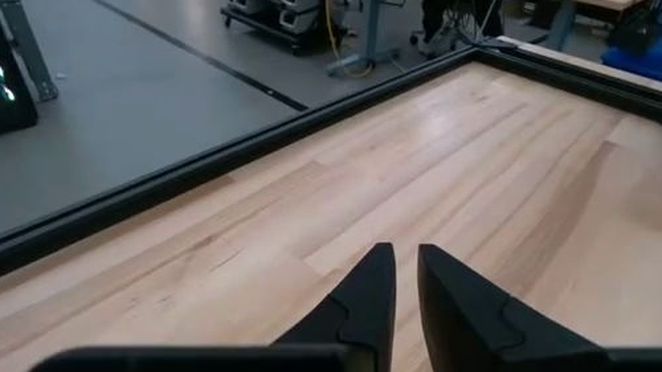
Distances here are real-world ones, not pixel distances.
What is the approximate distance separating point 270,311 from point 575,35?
69.31 inches

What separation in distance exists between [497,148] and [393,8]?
312.8cm

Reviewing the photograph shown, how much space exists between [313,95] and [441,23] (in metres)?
0.921

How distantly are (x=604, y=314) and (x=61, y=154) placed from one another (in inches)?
79.70

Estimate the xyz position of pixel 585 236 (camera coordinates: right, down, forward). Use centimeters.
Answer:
(22.5, 4.4, 35.7)

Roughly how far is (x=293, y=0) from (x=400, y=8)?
35.32 inches

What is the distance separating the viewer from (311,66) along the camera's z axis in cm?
273.4

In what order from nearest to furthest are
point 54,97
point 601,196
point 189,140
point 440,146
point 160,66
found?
point 601,196, point 440,146, point 189,140, point 54,97, point 160,66

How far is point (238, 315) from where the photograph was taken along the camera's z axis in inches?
11.20

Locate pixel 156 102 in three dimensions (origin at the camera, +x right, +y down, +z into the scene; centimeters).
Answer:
(-87.1, -42.0, 224.4)

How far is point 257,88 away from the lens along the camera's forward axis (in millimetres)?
2442

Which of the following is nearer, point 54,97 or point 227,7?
point 54,97

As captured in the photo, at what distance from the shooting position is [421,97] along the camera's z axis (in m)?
0.583

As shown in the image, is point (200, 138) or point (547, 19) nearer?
point (547, 19)

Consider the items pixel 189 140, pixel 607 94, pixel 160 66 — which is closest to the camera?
pixel 607 94

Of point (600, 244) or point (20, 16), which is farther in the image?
point (20, 16)

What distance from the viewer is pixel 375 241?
0.345 metres

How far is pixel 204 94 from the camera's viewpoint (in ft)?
7.683

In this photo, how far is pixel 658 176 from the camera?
17.44 inches

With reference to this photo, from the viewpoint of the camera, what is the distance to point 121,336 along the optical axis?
0.269 m

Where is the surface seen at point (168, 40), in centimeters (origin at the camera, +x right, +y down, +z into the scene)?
(-107.3, -97.0, 296.1)

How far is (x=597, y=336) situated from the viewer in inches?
10.75

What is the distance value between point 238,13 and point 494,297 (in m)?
3.364
